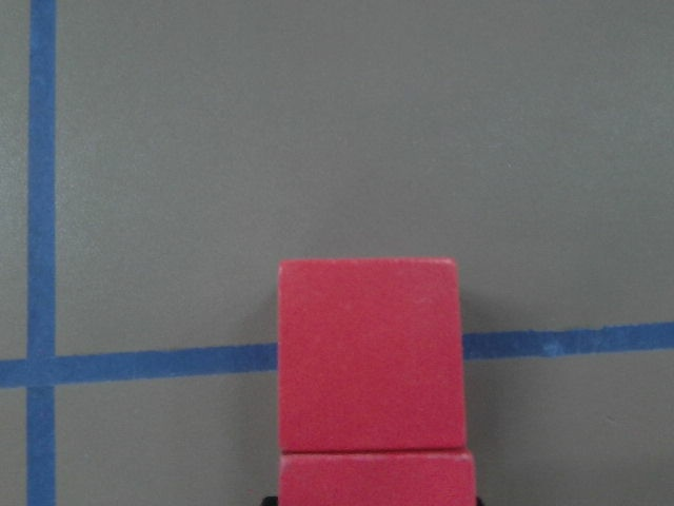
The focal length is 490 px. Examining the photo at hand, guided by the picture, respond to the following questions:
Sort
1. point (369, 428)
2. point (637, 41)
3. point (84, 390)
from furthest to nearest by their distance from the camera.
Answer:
point (637, 41) > point (84, 390) > point (369, 428)

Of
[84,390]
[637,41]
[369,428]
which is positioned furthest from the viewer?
[637,41]

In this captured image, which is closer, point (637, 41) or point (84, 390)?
point (84, 390)

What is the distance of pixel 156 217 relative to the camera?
182 millimetres

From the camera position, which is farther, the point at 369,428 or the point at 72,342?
the point at 72,342

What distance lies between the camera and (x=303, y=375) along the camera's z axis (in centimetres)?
13.4

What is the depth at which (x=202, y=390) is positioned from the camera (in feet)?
0.576

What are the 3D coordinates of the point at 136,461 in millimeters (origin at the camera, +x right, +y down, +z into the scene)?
(-71, 73, 172)

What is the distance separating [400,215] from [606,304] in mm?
83

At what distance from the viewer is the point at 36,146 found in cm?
18.4

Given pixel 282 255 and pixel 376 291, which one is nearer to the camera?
pixel 376 291

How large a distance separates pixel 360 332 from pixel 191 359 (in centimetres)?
7.4

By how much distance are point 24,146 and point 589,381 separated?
227mm

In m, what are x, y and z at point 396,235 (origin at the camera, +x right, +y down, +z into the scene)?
(0.022, -0.007, 0.184)

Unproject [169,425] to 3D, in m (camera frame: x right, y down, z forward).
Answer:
(-0.060, 0.061, 0.174)

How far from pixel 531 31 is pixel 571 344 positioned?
123 millimetres

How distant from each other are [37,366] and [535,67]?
0.717 feet

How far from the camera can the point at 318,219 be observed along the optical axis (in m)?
0.184

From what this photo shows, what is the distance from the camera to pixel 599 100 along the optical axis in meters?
0.192

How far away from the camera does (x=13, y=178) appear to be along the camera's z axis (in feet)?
0.597

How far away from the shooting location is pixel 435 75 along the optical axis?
0.191m

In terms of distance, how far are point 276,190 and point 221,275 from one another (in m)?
0.038

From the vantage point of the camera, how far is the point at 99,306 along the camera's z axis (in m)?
0.178
